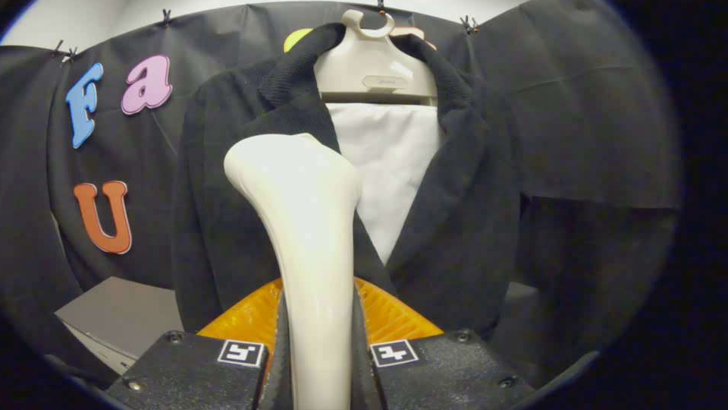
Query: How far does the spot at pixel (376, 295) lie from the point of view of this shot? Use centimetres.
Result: 12.1 cm
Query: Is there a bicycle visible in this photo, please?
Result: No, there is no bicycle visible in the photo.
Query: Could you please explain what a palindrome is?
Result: A palindrome is a word or phrase that reads the same forwards and backwards.
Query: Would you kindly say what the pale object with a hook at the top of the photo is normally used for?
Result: Hanging up clothes
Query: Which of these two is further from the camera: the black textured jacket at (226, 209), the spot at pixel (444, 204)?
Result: the spot at pixel (444, 204)
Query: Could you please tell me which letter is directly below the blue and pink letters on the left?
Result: The orange letter U
